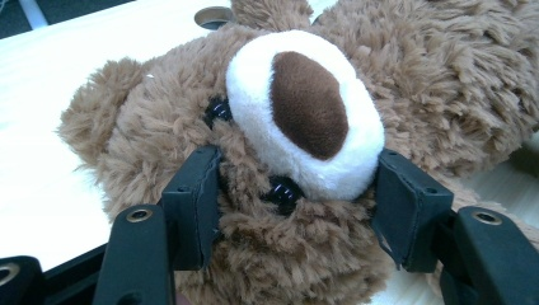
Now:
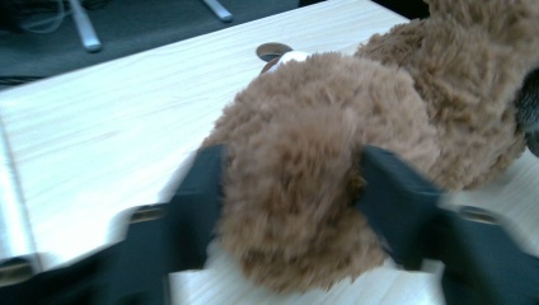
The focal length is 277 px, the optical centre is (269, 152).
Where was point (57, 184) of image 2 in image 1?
out of view
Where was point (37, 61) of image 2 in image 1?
out of view
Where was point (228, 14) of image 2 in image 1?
out of view
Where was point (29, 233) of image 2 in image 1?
out of view
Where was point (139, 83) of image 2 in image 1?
[41, 63]
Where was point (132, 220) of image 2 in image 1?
on the gripper
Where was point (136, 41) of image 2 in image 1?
hidden
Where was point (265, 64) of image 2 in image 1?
[201, 32]
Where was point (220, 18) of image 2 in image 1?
out of view
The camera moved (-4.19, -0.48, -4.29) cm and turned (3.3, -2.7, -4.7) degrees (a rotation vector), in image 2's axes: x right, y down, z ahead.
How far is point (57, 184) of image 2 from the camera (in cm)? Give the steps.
In image 1: out of view, so can't triangulate
Depth ≈ 21.5 cm
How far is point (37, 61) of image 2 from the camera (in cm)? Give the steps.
In image 1: out of view, so can't triangulate
Depth ≈ 132.0 cm
